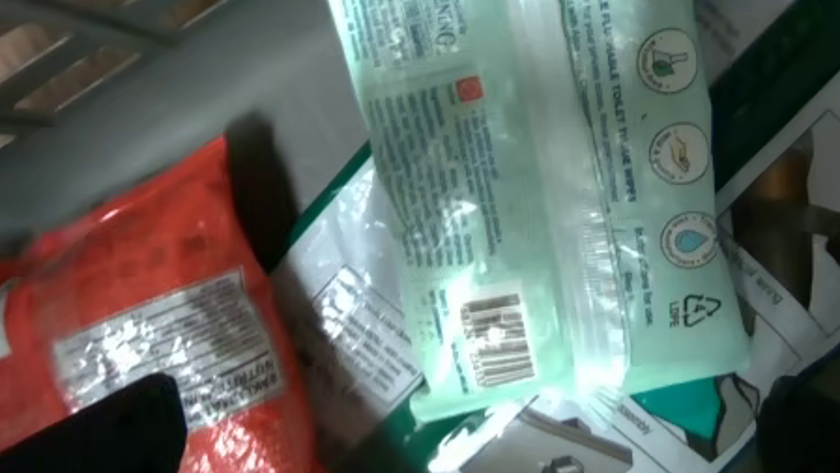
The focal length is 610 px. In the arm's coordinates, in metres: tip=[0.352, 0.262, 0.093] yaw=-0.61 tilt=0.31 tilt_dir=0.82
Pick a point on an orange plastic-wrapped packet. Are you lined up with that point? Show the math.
Orange plastic-wrapped packet: pixel (139, 300)
Where the gripper would land: (454, 323)
Gap right in the image ≈ -0.068 m
Gap up in the image ≈ 0.003 m
Image right, in the arm's axes = (cos(yaw), sin(yaw)) = (cos(-0.61), sin(-0.61)) = (0.820, -0.573)
Image up, in the arm's axes = (-sin(yaw), cos(yaw)) = (0.573, 0.820)
Move = gap right * image right + gap up * image up = -0.068 * (0.820, -0.573) + 0.003 * (0.573, 0.820) = (-0.054, 0.041) m
New position = tip + move = (0.352, 0.262) + (-0.054, 0.041) = (0.298, 0.303) m
Length of the move = sqrt((-0.054)^2 + 0.041^2) = 0.068 m
Lined up (within 0.02 m)? 0.068 >= 0.02, so no
